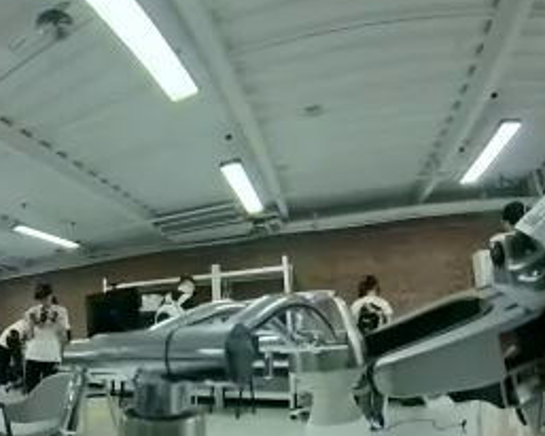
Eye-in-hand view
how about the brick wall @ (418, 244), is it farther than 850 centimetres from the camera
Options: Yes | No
No
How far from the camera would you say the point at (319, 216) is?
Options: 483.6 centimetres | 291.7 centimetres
483.6 centimetres
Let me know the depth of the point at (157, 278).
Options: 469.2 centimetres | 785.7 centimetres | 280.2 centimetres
469.2 centimetres
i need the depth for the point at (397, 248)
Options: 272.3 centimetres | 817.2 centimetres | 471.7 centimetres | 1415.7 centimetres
471.7 centimetres
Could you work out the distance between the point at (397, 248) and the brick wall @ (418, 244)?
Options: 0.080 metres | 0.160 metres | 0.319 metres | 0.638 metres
0.319 metres
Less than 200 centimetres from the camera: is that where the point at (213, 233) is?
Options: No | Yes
No
